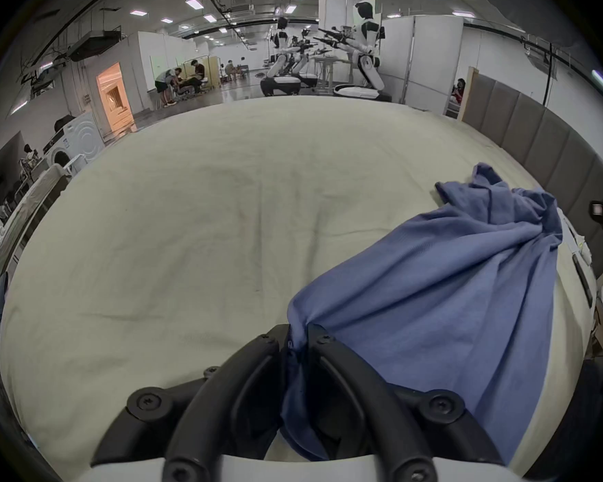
<question>Find the distance between the point at x=417, y=202 and the camera. Answer in inches. Reply in plain English.</question>
<answer>The distance from the camera to the point at x=417, y=202 is 8.0in.</answer>
<question>which is deeper the point at x=304, y=195 or the point at x=383, y=139
Reply in plain English.</question>
<answer>Given the point at x=304, y=195 and the point at x=383, y=139, the farther one from the lens is the point at x=383, y=139.</answer>
<question>Less than 2in from the camera: is that where the point at x=195, y=338 is? True or false?</question>
<answer>false</answer>
<question>how far away is the point at x=296, y=295 from the camera in this shot
Answer in inches. Reply in plain English.</question>
<answer>The point at x=296, y=295 has a depth from the camera of 5.3in.</answer>
<question>The point at x=443, y=147 is how far from the camera? Answer in inches. Reply in plain English.</question>
<answer>The depth of the point at x=443, y=147 is 14.0in.</answer>
<question>How far off is the point at x=254, y=329 from whoever took this picture? Answer in inches. Reply in plain English.</question>
<answer>The point at x=254, y=329 has a depth from the camera of 4.6in.</answer>
<question>Please estimate how far the point at x=443, y=147 lies from the point at x=417, y=202. Answer in inches. Reply in plain English.</question>
<answer>The vector from the point at x=443, y=147 to the point at x=417, y=202 has a length of 12.3in.</answer>
